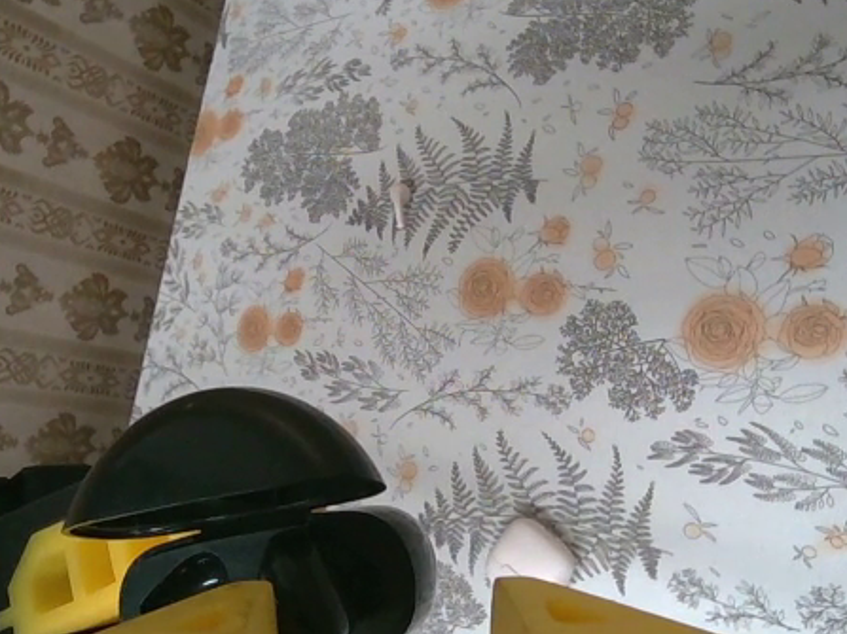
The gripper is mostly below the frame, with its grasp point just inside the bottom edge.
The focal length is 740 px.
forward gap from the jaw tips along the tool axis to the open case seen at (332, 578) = 11 millimetres
